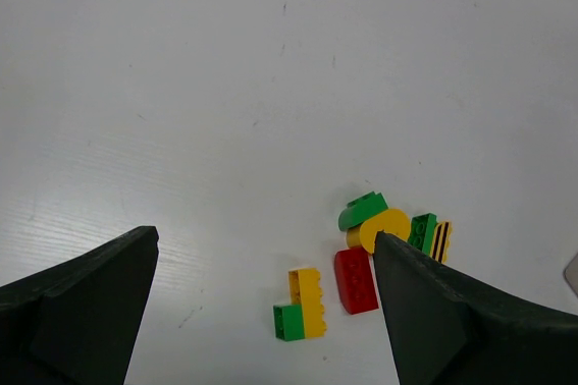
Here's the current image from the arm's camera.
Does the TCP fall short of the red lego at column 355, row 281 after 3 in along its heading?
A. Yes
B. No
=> A
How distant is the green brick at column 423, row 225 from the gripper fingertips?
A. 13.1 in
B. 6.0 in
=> A
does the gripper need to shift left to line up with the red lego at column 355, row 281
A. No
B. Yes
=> A
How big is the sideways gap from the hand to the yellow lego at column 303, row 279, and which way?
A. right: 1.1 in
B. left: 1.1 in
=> A
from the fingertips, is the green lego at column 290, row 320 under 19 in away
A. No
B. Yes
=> B
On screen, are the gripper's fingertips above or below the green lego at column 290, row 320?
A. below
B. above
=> B
